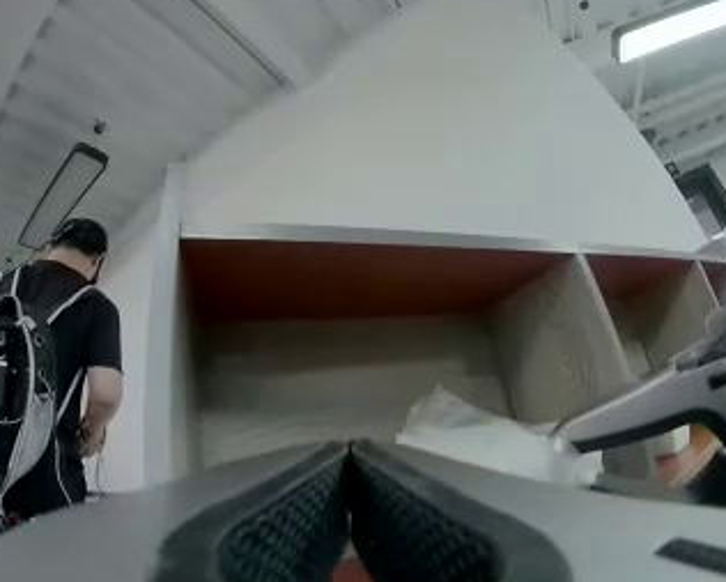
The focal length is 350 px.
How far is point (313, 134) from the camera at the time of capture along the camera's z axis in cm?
134.7

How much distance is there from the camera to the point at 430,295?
0.303 meters

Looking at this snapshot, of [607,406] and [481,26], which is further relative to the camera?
[481,26]

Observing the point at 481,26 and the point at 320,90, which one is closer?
the point at 481,26

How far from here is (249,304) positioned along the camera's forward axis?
0.843 ft

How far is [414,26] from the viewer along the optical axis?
124.3 centimetres

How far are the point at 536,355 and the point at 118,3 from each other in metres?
1.932

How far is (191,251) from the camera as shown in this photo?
0.579 ft

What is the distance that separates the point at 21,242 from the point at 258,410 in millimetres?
2655

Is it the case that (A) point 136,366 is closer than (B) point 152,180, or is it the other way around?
(A) point 136,366

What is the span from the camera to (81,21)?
1.017m

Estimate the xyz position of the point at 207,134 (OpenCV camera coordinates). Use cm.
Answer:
(-91.0, -92.4, 181.0)

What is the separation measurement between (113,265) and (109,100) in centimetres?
115.7

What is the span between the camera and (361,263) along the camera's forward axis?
22.4cm

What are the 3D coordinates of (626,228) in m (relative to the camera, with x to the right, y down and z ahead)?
(0.616, -0.138, 0.702)

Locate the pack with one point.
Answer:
[481, 433]

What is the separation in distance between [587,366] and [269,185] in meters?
1.375

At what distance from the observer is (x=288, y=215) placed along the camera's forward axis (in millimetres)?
1289
